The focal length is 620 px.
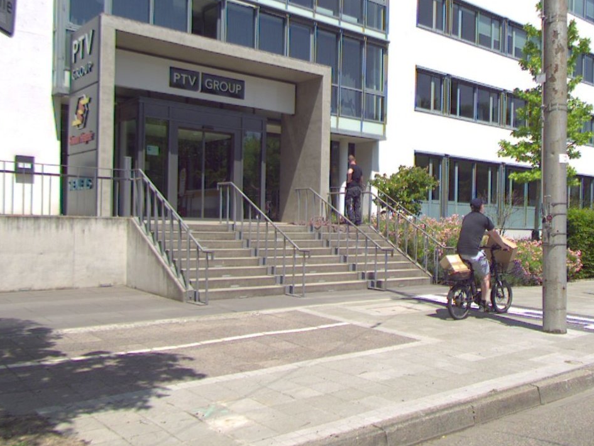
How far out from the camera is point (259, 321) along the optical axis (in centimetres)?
865

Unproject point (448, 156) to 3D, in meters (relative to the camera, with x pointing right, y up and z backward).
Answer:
(6.07, 2.57, -24.65)

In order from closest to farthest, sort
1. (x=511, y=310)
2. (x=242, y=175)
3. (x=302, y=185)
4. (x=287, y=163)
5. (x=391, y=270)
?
1. (x=511, y=310)
2. (x=391, y=270)
3. (x=302, y=185)
4. (x=287, y=163)
5. (x=242, y=175)

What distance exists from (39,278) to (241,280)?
358 centimetres

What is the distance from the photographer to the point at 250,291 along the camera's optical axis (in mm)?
11270

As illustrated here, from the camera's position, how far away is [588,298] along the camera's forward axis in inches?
458

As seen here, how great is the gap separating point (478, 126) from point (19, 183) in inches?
704

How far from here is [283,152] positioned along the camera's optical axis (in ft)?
61.6

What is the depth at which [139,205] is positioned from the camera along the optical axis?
40.0 feet

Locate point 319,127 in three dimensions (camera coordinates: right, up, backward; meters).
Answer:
(0.63, 2.57, -17.48)

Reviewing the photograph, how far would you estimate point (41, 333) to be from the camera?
7.50 m

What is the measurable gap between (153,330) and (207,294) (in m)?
2.77

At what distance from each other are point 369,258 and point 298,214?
4402 millimetres

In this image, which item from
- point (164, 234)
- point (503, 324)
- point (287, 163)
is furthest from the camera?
point (287, 163)

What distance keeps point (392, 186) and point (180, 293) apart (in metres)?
8.62

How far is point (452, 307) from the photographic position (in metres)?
9.30

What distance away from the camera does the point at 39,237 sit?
1147cm

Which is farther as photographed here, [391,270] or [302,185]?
[302,185]

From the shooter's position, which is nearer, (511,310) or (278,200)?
(511,310)

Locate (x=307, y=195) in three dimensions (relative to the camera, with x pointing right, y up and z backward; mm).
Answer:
(300, 766, -17867)

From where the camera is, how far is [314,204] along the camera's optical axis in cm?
1760

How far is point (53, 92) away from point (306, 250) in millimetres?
8218
